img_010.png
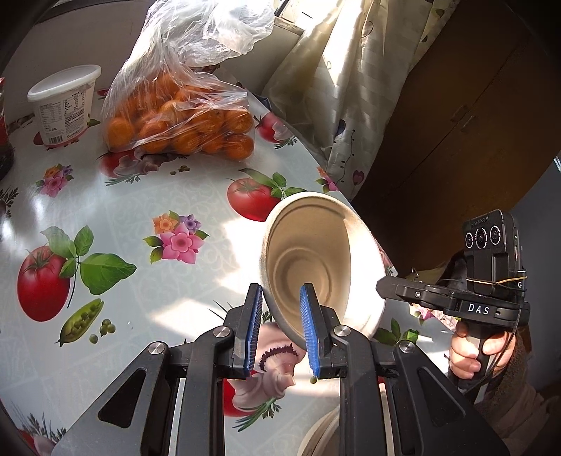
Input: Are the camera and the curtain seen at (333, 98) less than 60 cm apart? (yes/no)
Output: yes
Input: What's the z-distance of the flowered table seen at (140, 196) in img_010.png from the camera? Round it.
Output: about 18 cm
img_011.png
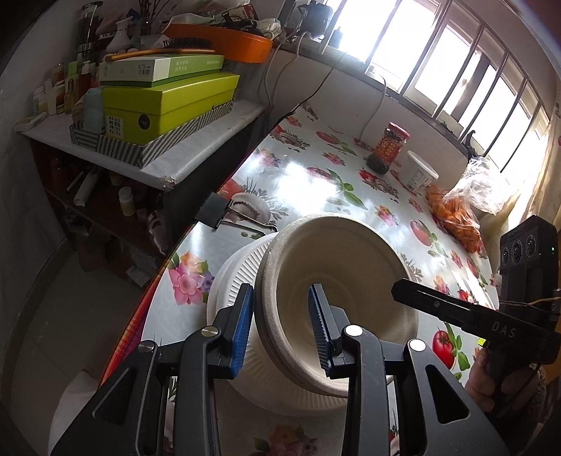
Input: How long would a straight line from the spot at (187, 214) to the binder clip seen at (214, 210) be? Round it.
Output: about 20 cm
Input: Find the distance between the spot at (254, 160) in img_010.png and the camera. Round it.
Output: about 29 cm
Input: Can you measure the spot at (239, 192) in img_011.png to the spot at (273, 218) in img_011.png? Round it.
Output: about 6 cm
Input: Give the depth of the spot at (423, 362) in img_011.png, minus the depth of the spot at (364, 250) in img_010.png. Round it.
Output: -14 cm
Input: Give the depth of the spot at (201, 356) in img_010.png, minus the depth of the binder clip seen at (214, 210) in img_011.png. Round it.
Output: -18 cm
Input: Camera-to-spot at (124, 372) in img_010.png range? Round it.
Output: about 5 cm
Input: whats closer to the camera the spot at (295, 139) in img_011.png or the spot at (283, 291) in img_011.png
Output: the spot at (283, 291) in img_011.png
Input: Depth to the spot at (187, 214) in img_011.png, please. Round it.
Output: about 42 cm
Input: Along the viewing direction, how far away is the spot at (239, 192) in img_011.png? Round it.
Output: about 28 cm
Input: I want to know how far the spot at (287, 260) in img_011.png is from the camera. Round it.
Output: about 15 cm
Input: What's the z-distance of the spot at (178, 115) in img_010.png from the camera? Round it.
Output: about 20 cm
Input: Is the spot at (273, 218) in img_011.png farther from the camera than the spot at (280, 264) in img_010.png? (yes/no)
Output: yes
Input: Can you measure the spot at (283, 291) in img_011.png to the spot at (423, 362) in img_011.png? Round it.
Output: about 11 cm
